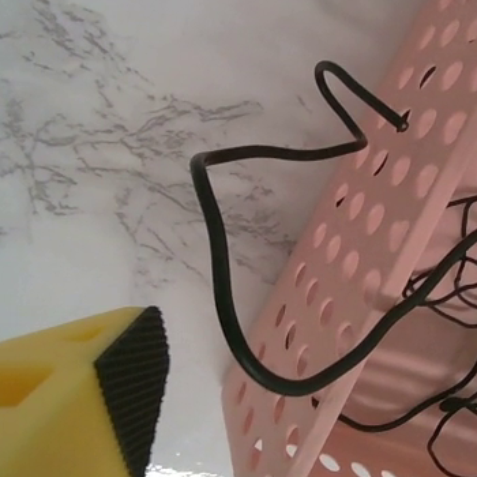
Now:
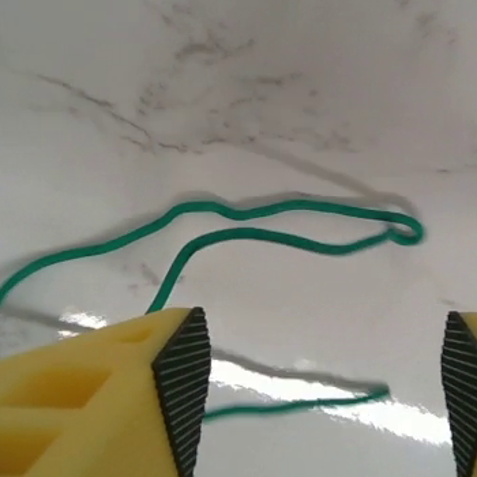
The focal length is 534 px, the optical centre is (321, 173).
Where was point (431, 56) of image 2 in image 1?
out of view
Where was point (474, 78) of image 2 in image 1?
out of view
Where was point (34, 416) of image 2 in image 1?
on the gripper
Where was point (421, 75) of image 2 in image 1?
out of view
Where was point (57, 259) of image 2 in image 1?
out of view
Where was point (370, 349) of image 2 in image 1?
out of view
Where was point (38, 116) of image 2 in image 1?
out of view
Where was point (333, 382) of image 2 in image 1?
out of view
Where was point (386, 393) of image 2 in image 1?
out of view
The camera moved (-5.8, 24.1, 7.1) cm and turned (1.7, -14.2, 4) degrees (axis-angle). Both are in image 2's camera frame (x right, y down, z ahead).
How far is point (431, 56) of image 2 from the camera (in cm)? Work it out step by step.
Match in image 1: out of view, so can't triangulate
Depth ≈ 14.1 cm
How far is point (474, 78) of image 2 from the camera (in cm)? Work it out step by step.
Match in image 1: out of view, so can't triangulate
Depth ≈ 14.3 cm
